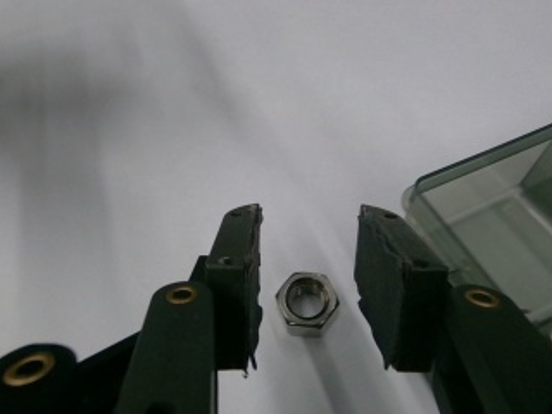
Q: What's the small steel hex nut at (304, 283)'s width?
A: 2.1 centimeters
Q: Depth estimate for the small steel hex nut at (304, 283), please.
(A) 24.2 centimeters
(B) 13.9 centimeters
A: B
